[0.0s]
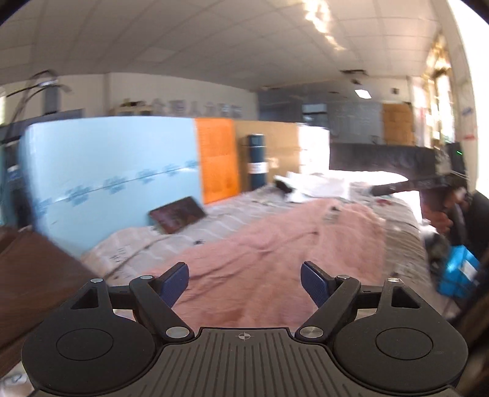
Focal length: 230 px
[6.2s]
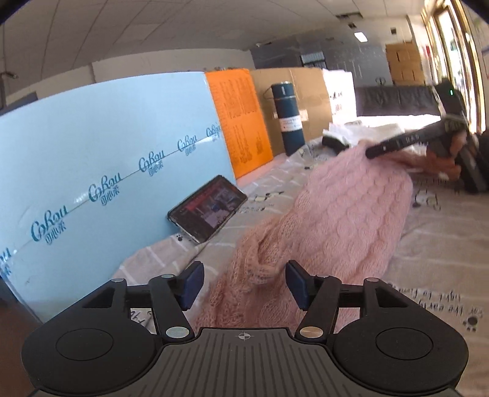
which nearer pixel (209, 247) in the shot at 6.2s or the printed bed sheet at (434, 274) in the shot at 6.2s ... The printed bed sheet at (434, 274) in the shot at 6.2s
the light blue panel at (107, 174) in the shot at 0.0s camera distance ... 37.6 cm
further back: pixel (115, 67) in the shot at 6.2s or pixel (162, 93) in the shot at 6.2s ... Pixel (115, 67) in the shot at 6.2s
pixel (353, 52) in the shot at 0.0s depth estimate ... 300.1 cm
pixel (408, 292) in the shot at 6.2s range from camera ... 15.6 cm
